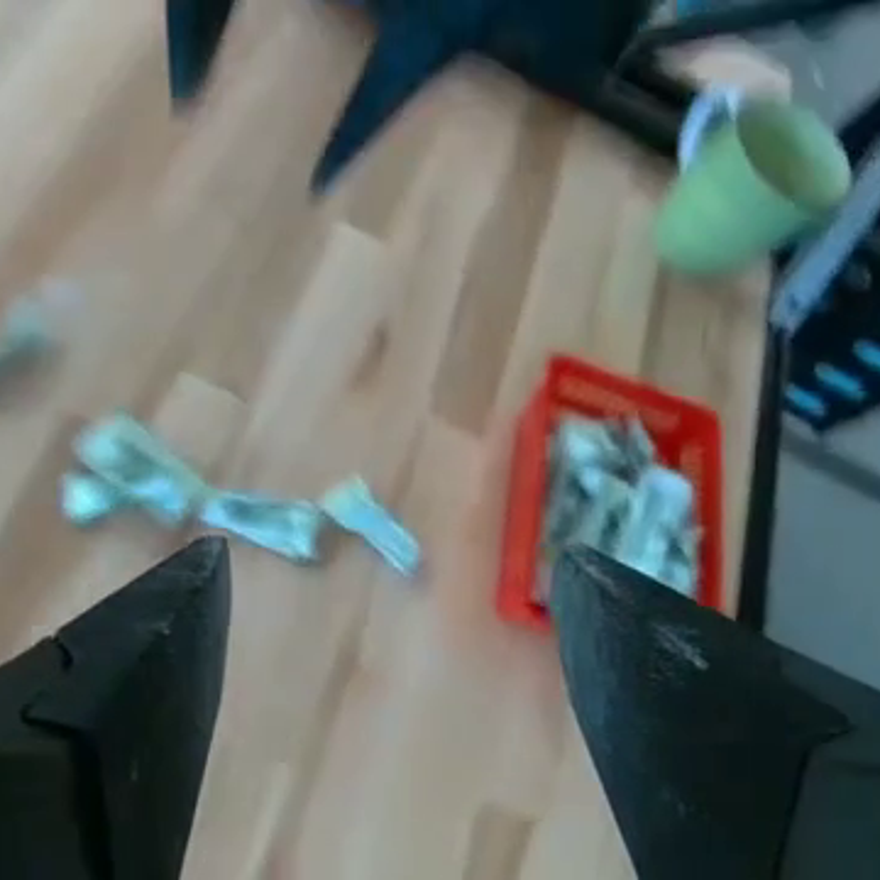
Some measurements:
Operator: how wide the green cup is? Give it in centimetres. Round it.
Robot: 10
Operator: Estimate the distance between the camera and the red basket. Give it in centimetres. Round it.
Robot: 45
